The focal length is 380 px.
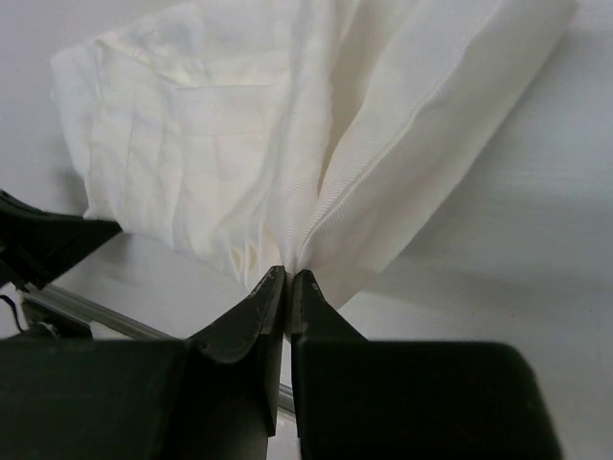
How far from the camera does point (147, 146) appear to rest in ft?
1.192

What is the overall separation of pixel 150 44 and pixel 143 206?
15.3 centimetres

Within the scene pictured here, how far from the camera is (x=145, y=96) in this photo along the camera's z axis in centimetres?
34.8

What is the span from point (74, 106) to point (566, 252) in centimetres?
46.3

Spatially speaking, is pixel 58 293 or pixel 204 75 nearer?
pixel 204 75

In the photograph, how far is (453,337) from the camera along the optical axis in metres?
0.266

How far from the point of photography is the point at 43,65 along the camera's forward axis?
1.357 ft

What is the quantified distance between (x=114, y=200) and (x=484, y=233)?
0.361 metres

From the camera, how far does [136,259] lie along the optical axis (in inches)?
17.23

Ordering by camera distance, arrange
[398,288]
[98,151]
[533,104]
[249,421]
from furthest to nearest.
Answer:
[98,151] > [398,288] > [533,104] > [249,421]

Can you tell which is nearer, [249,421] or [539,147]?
[249,421]

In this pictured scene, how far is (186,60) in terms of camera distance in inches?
12.31

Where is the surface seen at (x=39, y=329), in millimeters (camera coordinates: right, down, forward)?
(-404, 141, 561)

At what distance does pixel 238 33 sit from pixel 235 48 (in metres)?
0.011

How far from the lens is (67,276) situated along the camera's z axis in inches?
21.31

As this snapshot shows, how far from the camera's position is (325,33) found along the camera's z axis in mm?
234

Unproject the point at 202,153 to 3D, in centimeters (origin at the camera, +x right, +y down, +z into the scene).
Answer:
(-9.2, -7.2, 32.9)

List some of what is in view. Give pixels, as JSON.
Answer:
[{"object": "pleated cloth", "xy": [316, 152]}]
